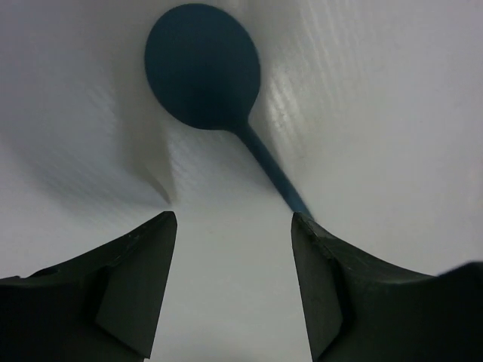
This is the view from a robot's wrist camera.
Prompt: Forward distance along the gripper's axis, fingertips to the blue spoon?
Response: 2.6cm

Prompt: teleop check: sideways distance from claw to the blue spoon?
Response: 1.0cm to the left

